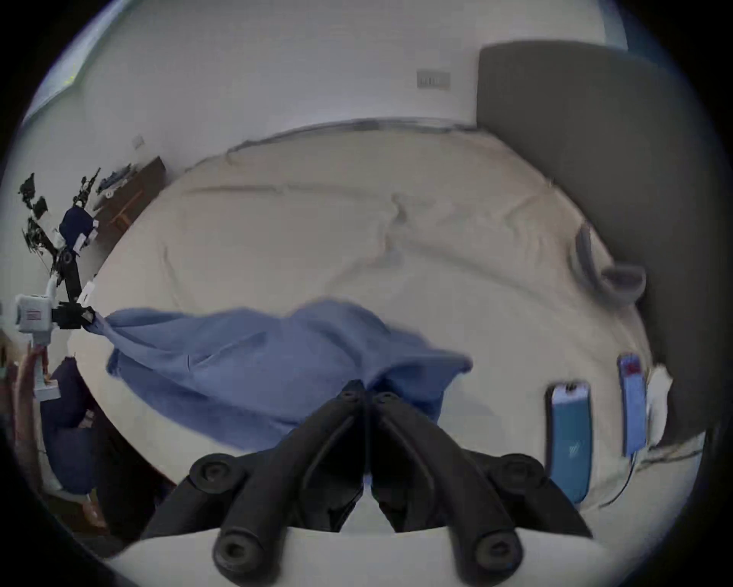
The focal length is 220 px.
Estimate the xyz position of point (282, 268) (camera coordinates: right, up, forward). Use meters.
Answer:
(-0.134, 0.041, 0.329)

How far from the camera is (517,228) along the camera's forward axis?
33.4 cm

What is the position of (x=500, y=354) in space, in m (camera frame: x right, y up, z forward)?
(0.155, -0.070, 0.216)

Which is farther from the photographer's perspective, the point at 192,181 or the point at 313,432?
the point at 192,181

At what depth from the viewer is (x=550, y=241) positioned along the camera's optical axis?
1.015 feet

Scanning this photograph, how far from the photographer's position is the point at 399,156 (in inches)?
21.81

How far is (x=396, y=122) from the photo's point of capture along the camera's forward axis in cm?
85.2

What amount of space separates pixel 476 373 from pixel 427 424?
17.5 cm

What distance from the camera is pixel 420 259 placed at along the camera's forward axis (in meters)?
0.310

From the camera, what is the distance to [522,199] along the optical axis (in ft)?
1.297

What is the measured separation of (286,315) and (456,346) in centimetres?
21.6

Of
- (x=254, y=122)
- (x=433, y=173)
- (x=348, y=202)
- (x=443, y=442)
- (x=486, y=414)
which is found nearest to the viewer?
(x=443, y=442)

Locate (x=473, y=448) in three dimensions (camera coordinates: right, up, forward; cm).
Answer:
(10.7, -15.4, 16.4)

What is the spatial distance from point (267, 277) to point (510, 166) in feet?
2.443

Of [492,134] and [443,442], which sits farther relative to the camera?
[492,134]

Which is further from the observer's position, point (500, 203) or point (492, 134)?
point (492, 134)

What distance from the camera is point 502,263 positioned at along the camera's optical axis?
11.36 inches

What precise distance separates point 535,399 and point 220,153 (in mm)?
1863

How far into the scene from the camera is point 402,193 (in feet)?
1.386

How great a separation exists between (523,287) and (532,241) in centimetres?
12.5

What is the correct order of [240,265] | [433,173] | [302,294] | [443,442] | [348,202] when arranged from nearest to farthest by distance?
[443,442], [302,294], [240,265], [348,202], [433,173]

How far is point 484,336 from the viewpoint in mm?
232

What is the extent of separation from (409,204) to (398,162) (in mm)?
229
